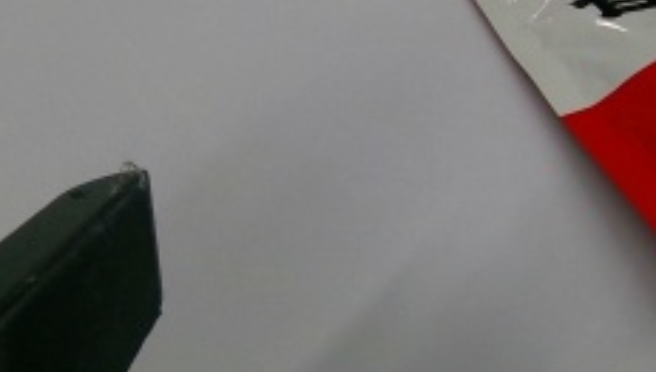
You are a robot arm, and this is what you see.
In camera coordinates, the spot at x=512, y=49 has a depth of 17.1 cm.
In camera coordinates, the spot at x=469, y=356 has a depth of 13.5 cm.
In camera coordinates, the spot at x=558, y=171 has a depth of 15.2 cm.
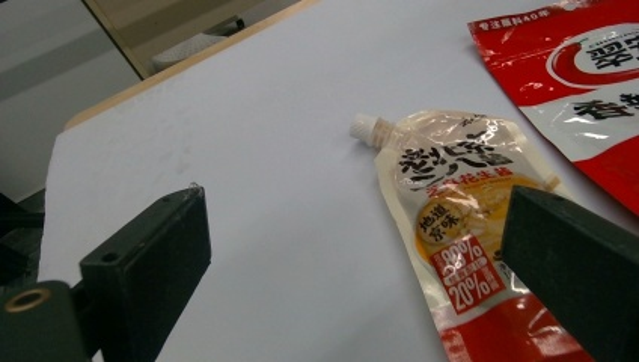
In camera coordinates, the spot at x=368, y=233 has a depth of 18.7 cm.
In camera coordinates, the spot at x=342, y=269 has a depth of 17.7 cm.
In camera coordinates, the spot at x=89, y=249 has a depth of 23.6 cm.
